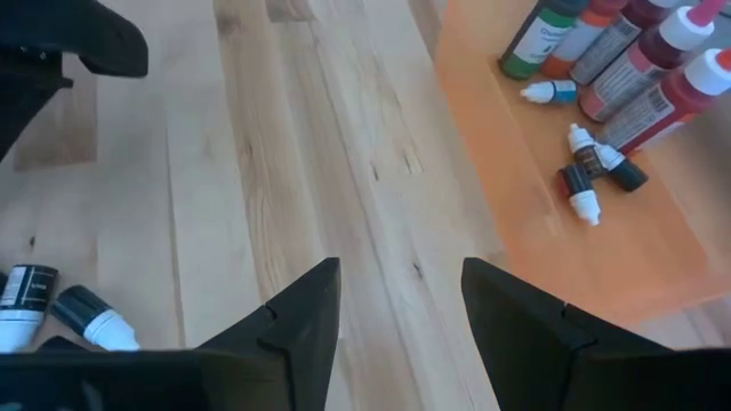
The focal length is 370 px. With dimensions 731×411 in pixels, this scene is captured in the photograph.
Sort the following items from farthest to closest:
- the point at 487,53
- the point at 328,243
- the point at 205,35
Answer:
1. the point at 487,53
2. the point at 205,35
3. the point at 328,243

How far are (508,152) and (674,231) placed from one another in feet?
0.575

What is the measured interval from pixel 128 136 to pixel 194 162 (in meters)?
0.049

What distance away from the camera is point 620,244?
0.282 m

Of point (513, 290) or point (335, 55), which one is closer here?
point (513, 290)

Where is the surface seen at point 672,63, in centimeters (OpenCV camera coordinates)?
(21.7, -10.3, 26.2)

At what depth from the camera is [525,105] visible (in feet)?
1.058

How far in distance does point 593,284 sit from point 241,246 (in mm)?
245

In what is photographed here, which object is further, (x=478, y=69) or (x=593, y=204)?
(x=593, y=204)

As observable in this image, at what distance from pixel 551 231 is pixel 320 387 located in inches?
6.82

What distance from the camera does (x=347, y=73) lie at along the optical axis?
0.306m

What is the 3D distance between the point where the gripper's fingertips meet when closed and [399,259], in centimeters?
14.1

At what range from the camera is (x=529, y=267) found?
0.239 m

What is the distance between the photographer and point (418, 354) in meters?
0.226

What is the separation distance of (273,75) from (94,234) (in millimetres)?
166

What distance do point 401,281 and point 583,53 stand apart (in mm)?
262

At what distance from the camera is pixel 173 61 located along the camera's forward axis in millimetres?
283

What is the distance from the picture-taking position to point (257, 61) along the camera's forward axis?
0.296 m

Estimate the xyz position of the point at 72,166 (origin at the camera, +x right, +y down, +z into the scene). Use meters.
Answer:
(-0.189, -0.027, 0.237)

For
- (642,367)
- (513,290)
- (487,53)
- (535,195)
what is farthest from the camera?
(487,53)

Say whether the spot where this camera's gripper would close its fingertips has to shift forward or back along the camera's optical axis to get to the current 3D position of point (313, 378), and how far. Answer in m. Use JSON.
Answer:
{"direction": "back", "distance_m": 0.035}

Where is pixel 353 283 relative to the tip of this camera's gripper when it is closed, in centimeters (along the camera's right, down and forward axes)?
(-1.9, 2.9, 12.8)

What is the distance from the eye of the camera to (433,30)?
1.128ft

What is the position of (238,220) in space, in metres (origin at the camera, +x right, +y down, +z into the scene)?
(-0.083, 0.008, 0.241)

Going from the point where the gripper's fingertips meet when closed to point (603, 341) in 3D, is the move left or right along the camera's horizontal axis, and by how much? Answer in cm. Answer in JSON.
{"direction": "right", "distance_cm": 2.8}

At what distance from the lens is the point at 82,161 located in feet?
0.787

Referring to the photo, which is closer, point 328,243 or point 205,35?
point 328,243
